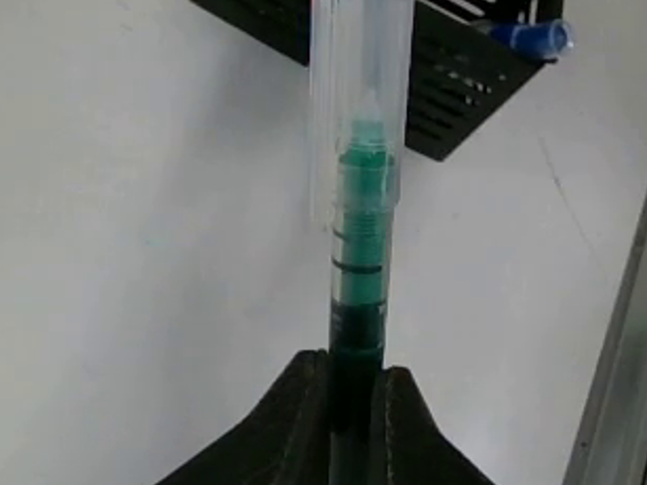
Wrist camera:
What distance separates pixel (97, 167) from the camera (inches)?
16.2 in

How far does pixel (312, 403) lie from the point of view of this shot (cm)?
11.8 cm

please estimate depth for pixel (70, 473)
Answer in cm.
35.3 cm

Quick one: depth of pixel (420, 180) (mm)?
483 mm

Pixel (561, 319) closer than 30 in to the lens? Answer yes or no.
Yes

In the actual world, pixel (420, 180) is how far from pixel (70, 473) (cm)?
24.8 cm

